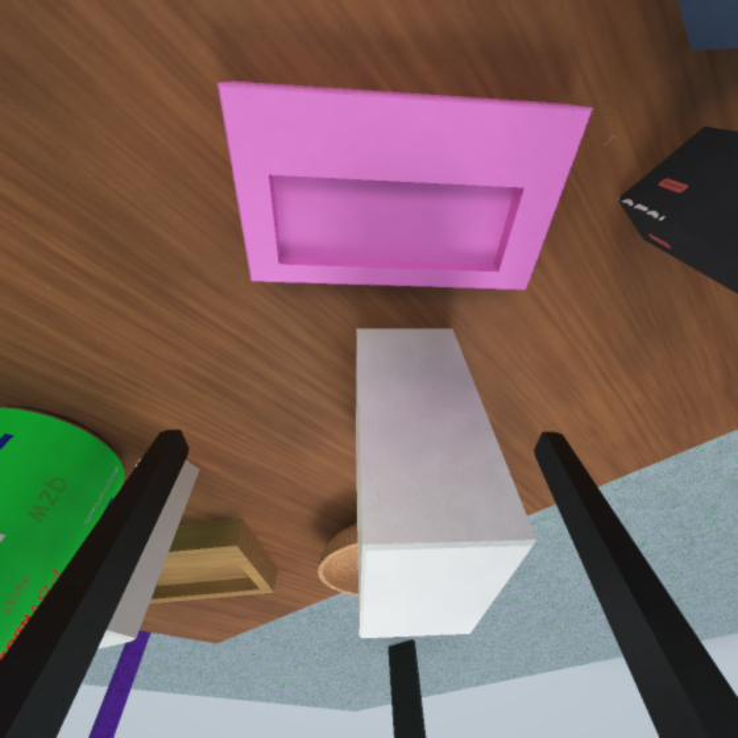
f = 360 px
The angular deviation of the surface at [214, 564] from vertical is 90 deg.
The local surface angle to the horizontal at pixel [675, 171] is 90 deg.
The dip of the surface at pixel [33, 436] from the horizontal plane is 90 deg.
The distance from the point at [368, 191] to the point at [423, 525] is 8 cm.
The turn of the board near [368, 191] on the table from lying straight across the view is 3 deg.
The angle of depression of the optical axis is 50 deg.
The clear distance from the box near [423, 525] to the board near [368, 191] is 2 cm.
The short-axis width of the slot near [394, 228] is 2 cm.
